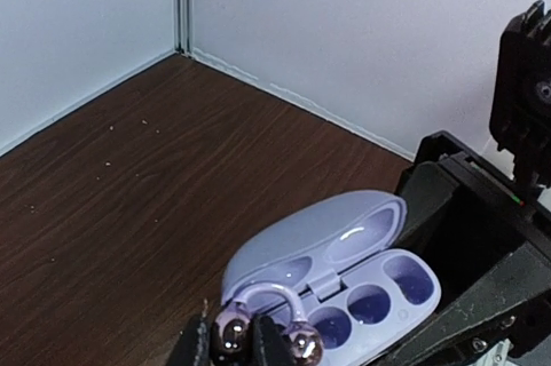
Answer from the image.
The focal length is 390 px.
| the charging case seen at x=367, y=292 L/R of the gripper | right |
| measured depth of the seated earbud seen at x=231, y=326 | 8.4 centimeters |
| Wrist-cam up/down from the gripper axis toward the seated earbud seen at x=231, y=326 | up |
